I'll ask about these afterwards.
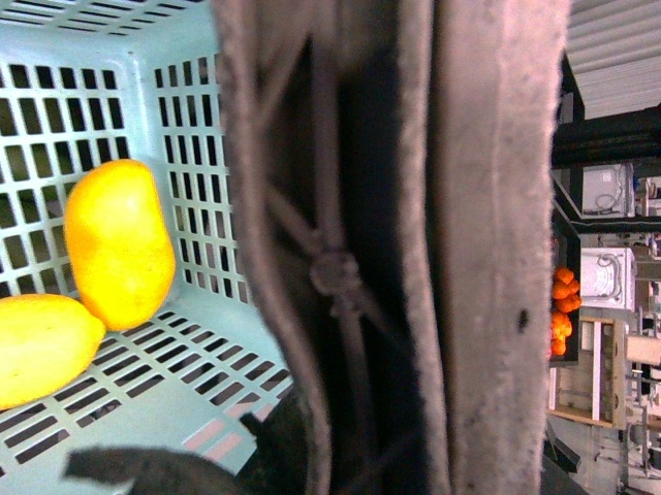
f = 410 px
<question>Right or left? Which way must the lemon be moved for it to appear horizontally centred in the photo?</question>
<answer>Right</answer>
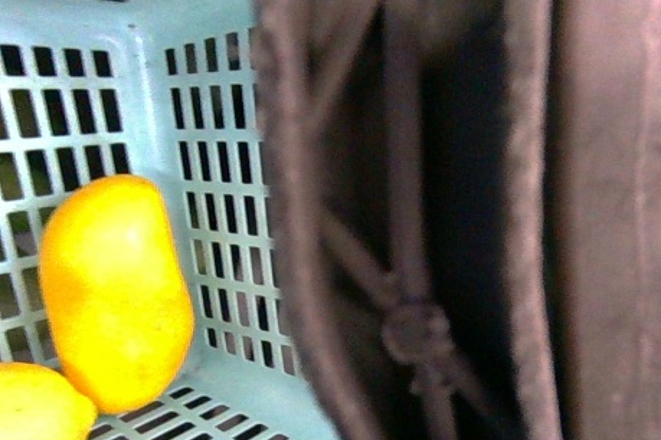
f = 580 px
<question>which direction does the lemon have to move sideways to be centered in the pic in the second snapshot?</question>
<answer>Right</answer>
